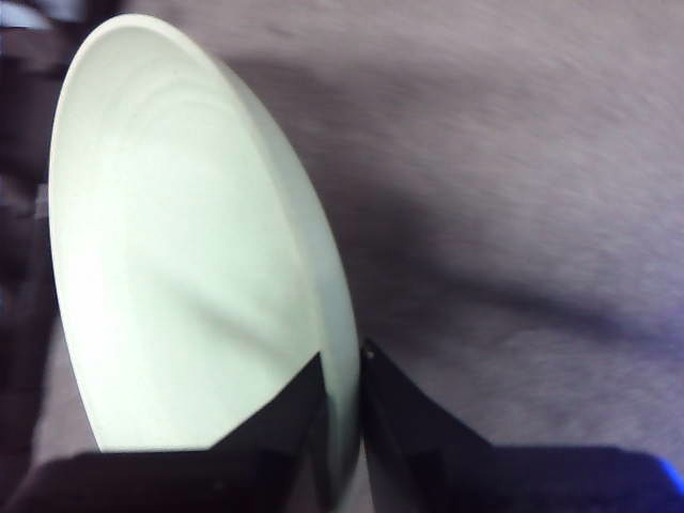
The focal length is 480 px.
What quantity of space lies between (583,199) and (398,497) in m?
0.128

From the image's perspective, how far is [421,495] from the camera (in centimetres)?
6.4

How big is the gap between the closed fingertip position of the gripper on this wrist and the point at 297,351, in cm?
2.5

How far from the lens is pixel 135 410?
0.215 m

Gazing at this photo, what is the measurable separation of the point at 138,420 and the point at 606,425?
185 mm

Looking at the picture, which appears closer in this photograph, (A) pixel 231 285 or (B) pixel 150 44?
(B) pixel 150 44

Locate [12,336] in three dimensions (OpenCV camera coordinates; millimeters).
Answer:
(-226, 53, 326)

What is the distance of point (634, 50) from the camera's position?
0.160 meters

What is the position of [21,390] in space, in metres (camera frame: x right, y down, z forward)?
(-0.225, 0.092, 0.334)

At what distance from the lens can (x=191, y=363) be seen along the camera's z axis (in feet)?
0.650

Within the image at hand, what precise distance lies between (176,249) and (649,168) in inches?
6.68

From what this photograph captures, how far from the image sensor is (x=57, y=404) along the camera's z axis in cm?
34.0

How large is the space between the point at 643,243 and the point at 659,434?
0.062m

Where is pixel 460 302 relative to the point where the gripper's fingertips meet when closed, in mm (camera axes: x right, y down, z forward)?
(43, -9, 55)

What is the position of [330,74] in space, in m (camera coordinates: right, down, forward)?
(-0.009, -0.082, 0.219)

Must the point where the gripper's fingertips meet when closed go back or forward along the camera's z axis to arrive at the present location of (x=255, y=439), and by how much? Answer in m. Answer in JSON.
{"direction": "back", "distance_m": 0.051}

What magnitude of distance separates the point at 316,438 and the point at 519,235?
0.117 m

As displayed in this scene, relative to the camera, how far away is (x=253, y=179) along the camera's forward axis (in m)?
0.149

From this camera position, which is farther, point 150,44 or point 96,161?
point 96,161

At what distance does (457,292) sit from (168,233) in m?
0.116

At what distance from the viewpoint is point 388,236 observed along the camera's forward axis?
205mm

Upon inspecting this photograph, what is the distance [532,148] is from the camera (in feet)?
0.570

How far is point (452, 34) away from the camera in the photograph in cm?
19.1

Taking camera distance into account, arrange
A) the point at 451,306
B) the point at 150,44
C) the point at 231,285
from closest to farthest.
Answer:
1. the point at 150,44
2. the point at 231,285
3. the point at 451,306

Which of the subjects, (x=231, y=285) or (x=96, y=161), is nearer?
(x=231, y=285)

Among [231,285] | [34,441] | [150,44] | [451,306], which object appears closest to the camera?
[150,44]

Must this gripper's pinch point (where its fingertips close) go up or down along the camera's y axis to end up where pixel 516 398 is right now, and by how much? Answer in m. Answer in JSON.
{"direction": "down", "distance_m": 0.025}
